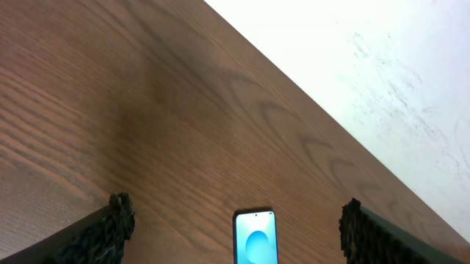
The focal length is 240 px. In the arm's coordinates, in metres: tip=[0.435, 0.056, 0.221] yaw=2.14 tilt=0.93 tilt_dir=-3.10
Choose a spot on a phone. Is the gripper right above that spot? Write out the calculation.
Phone: pixel (255, 239)
Going straight down, the gripper lands at: (125, 209)
Error right in the image: about 0.182 m
Error up in the image: about -0.042 m
Image right, in the arm's axes = (cos(yaw), sin(yaw)) = (cos(2.14), sin(2.14)) = (-0.539, 0.842)
Image up, in the arm's axes = (-sin(yaw), cos(yaw)) = (-0.842, -0.539)
Move = error right * image right + error up * image up = 0.182 * (-0.539, 0.842) + (-0.042) * (-0.842, -0.539) = (-0.063, 0.176) m
New position = tip + move = (0.435, 0.056) + (-0.063, 0.176) = (0.372, 0.232) m
Length of the move = sqrt((-0.063)^2 + 0.176^2) = 0.187 m
Lined up (within 0.02 m)? 0.187 >= 0.02, so no
